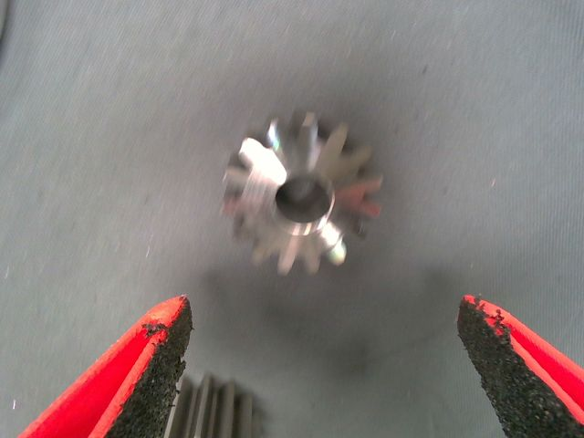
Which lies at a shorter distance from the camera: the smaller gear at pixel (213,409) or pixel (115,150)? The nearer one is pixel (115,150).
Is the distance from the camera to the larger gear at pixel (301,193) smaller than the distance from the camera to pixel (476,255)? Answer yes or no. yes
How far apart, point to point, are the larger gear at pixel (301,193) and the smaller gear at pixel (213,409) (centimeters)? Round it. The distance is about 10 cm.
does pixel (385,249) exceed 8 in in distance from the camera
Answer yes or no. no
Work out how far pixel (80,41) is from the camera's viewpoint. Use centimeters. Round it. I'd estimate 9 cm.
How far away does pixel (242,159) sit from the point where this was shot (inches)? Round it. 4 in from the camera.
